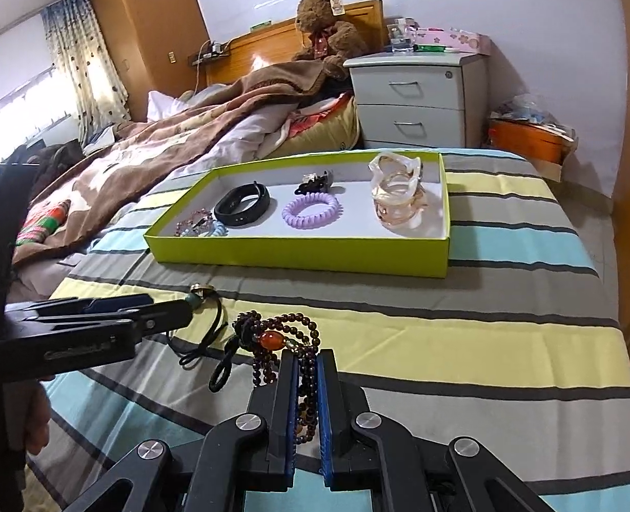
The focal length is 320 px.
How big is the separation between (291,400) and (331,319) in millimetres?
118

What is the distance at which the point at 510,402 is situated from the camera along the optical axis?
0.13 metres

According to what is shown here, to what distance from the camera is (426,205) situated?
0.913 ft

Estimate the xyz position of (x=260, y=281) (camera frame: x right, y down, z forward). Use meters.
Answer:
(-0.043, 0.020, 0.246)

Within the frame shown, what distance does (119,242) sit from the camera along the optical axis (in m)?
0.37

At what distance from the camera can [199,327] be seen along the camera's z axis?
0.721 feet

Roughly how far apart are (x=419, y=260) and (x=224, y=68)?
7.374 feet

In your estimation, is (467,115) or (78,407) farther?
(467,115)

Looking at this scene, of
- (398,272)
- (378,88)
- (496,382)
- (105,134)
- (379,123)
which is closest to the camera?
(496,382)

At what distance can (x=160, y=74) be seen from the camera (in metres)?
1.78

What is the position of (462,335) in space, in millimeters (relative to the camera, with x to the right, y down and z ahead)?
(88, 46, 170)

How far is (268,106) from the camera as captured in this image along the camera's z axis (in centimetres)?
94.4

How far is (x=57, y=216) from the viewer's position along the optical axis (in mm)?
728

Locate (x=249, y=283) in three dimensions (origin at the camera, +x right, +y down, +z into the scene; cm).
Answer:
(-5.2, 2.1, 24.7)

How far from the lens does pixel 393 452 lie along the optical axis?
0.06 metres

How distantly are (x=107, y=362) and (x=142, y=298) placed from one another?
0.360 feet

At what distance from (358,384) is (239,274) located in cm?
14.1

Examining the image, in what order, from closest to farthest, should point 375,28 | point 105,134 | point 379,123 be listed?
1. point 379,123
2. point 375,28
3. point 105,134

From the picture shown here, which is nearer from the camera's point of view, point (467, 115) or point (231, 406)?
point (231, 406)

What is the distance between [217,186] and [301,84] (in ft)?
2.93

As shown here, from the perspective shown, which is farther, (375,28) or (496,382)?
(375,28)

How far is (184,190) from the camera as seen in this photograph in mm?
454

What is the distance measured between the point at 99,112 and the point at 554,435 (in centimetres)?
315.0
